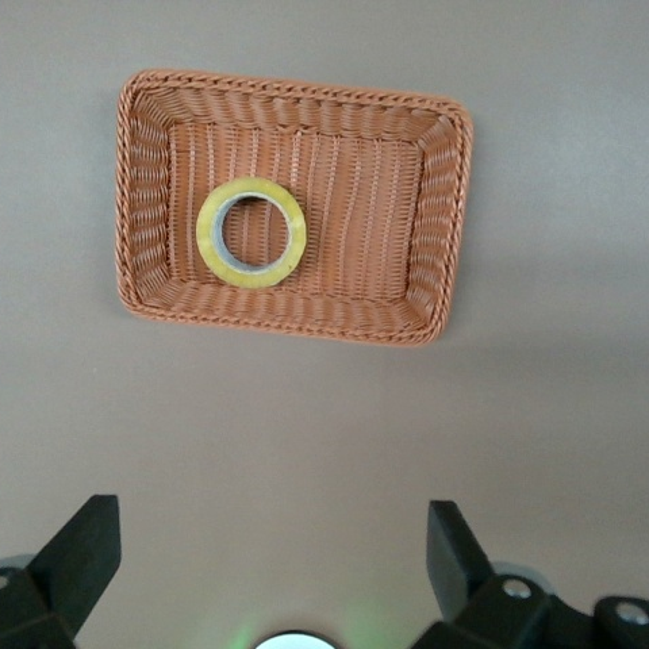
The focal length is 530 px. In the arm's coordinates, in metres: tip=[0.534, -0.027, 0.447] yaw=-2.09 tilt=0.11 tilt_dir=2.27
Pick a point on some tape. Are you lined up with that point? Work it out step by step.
Tape: at (245, 276)
Where the gripper would land: (313, 316)
Error right in the picture ≈ -0.071 m
Error up in the picture ≈ 0.045 m
Picture right, in the arm's axes = (cos(yaw), sin(yaw)) = (cos(-2.09), sin(-2.09)) = (-0.496, -0.868)
Picture up, in the arm's axes = (-sin(yaw), cos(yaw)) = (0.868, -0.496)
Move = error right × picture right + error up × picture up = -0.071 × (-0.496, -0.868) + 0.045 × (0.868, -0.496) = (0.074, 0.039) m
Target = tip + move = (0.534, -0.027) + (0.074, 0.039) = (0.608, 0.012) m
Length of the move = √(0.074² + 0.039²) = 0.084 m
Lined up (within 0.02 m)? 0.084 ≥ 0.02, so no
